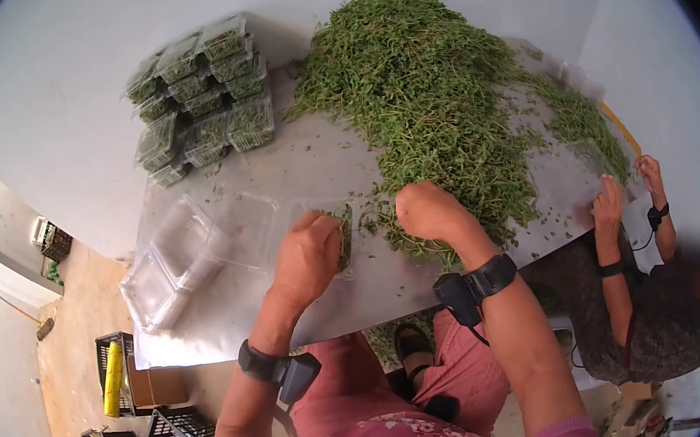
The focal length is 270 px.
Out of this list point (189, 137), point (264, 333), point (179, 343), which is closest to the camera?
point (264, 333)

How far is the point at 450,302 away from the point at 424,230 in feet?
0.30

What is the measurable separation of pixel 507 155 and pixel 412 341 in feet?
1.64

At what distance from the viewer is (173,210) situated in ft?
1.36

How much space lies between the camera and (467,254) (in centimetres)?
28.1

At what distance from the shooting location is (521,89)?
2.093ft

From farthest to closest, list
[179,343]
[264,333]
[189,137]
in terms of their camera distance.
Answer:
[189,137], [179,343], [264,333]

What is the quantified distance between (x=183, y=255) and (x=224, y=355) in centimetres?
19.2

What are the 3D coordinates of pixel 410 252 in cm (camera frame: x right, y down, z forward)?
(9.5, 5.2, 41.0)

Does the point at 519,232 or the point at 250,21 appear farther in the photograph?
the point at 250,21

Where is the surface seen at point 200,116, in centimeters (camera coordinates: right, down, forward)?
(-37.8, -26.9, 57.9)

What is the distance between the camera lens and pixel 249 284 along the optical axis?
1.380ft

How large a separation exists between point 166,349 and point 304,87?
683 millimetres

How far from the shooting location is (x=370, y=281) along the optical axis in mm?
400

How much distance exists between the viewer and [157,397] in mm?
790

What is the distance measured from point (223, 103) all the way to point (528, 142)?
2.476 ft

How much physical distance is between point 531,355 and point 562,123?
2.130 feet

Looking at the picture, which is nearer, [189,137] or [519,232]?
[519,232]

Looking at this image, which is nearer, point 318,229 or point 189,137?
point 318,229

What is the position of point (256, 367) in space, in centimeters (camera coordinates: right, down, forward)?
(-10.5, 16.8, 25.7)

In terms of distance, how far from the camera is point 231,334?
374 mm

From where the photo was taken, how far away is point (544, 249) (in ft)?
1.28

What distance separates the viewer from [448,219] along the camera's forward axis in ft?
0.96
